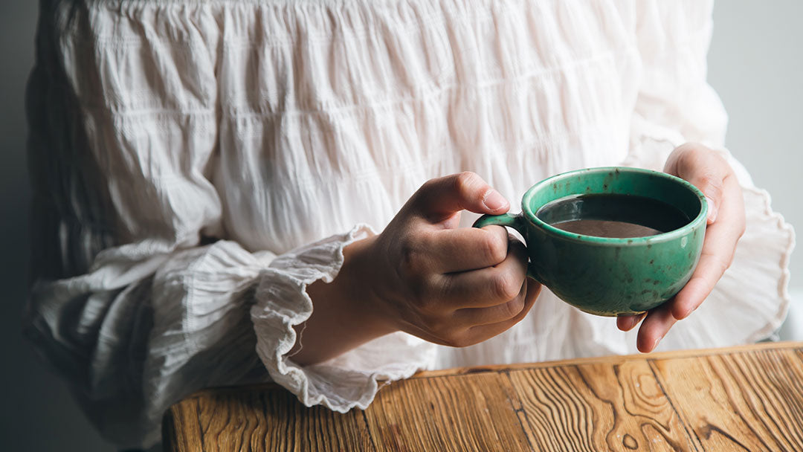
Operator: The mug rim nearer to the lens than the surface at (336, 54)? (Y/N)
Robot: Y.
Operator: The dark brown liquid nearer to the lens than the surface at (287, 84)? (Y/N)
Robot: Y.
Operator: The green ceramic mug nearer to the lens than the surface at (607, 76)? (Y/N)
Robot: Y.
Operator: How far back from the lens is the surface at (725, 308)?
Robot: About 80.3 centimeters.
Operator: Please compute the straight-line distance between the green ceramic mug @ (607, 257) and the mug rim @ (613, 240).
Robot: About 1.1 centimeters.
